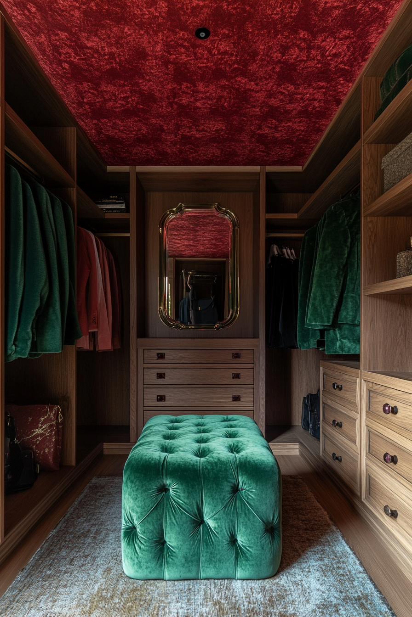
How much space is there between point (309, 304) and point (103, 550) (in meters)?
1.66

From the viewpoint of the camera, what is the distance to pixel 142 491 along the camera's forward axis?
4.71 ft

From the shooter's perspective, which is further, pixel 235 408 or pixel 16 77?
pixel 235 408

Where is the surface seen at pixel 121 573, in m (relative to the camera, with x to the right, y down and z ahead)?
(-0.32, 1.00, 1.50)

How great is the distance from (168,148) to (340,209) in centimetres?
149

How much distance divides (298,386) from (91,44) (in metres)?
2.95

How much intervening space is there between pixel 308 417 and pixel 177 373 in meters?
1.13

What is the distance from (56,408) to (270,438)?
5.48ft

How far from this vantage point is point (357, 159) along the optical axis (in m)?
2.14

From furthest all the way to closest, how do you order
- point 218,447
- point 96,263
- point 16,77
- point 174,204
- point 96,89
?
point 174,204 > point 96,263 > point 96,89 > point 16,77 > point 218,447

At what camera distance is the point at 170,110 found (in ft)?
8.42

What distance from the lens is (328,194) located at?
9.07ft

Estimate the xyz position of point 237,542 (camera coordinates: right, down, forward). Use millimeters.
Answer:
(115, 842, 1431)

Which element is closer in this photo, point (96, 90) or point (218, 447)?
point (218, 447)

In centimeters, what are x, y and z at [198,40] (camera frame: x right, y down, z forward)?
(-3, -130, 193)

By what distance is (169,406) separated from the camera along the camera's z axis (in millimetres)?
3162

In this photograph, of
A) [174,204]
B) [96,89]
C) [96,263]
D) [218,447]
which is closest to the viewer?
[218,447]

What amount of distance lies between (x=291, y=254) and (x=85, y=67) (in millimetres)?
2055

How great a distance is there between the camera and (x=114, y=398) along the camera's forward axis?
3.64m

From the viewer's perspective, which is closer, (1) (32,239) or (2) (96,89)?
(1) (32,239)

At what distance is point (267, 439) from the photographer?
3.12 meters

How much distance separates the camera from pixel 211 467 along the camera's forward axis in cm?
147

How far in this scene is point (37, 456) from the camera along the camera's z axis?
2291 millimetres
